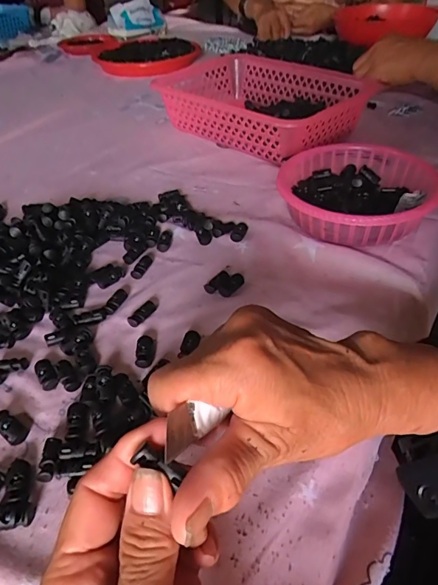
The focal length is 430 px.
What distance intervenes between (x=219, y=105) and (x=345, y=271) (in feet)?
0.999

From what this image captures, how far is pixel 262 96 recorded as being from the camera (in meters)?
0.741

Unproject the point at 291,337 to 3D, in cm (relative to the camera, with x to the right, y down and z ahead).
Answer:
(3.7, 2.3, 21.8)

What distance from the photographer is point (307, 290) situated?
40.9cm

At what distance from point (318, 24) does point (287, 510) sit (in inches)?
42.53

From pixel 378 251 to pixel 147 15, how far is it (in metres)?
1.071

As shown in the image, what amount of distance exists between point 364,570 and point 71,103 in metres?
0.829

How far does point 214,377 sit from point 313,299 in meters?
0.232

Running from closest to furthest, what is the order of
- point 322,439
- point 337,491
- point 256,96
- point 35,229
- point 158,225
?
point 322,439 → point 337,491 → point 35,229 → point 158,225 → point 256,96

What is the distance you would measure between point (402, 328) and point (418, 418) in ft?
0.489

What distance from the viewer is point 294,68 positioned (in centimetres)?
67.4

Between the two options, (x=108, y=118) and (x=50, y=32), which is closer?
(x=108, y=118)

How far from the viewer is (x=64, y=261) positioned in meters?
0.437

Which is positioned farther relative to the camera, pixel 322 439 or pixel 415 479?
pixel 415 479

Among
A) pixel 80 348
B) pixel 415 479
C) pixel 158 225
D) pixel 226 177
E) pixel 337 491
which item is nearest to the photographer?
pixel 415 479

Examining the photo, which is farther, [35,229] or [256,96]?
[256,96]

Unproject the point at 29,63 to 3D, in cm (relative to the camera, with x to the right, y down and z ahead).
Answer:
(-43.8, -52.8, 99.4)

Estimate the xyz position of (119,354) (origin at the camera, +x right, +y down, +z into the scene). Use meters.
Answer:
(-0.083, 0.052, 0.360)

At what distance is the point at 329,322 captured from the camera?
1.249ft

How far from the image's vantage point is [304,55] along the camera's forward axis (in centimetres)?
84.9

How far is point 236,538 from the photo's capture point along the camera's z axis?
0.255 meters

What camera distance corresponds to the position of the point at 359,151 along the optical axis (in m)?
0.519

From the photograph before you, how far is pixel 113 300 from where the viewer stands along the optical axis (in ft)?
1.317
